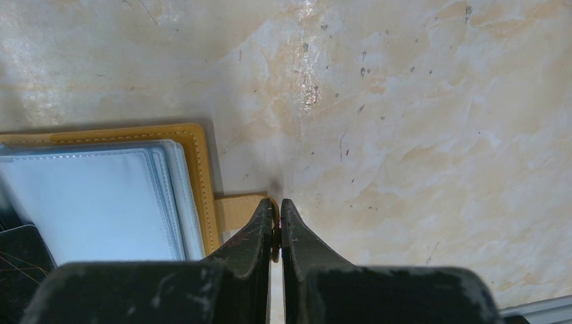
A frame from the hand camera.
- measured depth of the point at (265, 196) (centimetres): 15
